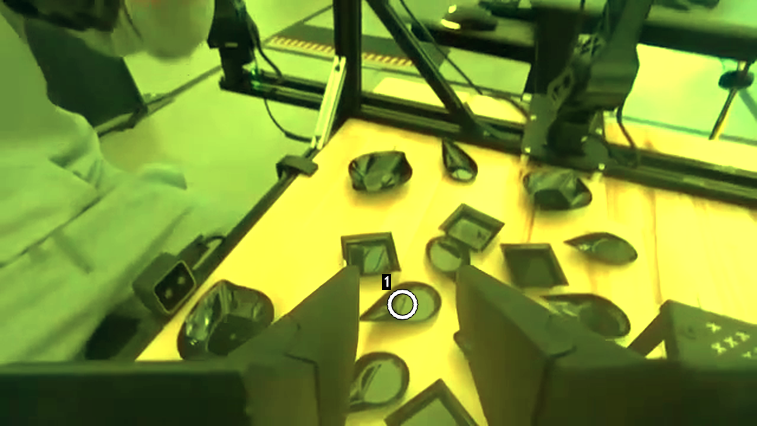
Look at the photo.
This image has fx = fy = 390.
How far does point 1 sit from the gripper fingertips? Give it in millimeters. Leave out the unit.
298
